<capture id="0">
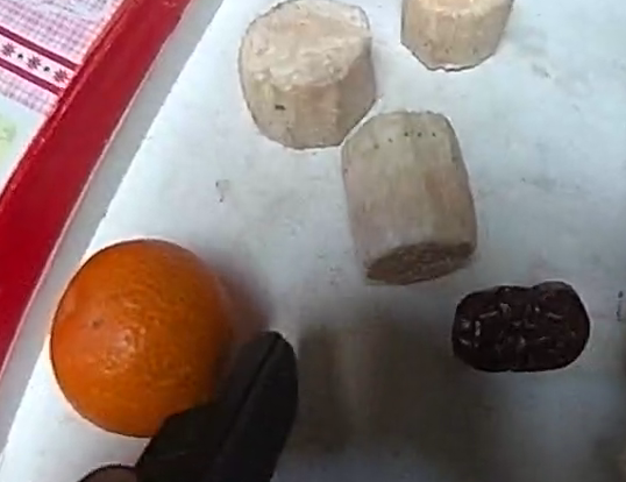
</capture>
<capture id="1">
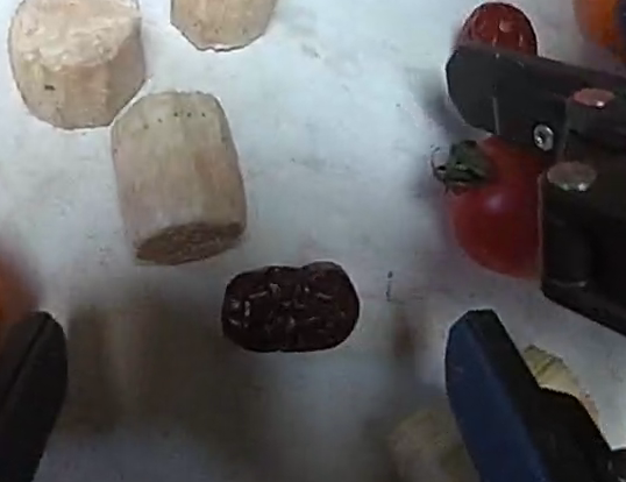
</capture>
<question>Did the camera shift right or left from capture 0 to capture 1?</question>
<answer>right</answer>
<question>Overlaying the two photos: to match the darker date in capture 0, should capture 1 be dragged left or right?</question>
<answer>right</answer>
